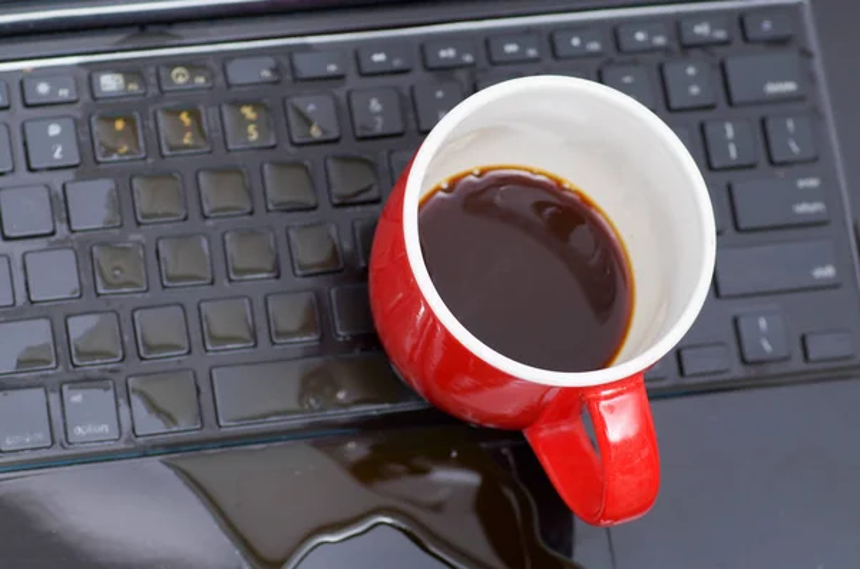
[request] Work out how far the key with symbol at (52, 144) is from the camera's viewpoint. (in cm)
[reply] 40.4
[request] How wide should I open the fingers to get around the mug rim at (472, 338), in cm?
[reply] 8.1
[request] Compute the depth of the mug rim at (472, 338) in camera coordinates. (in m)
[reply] 0.345
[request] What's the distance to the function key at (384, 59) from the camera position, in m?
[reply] 0.419
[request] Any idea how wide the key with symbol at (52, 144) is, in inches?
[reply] 0.6
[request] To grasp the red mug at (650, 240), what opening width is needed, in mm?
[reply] 90
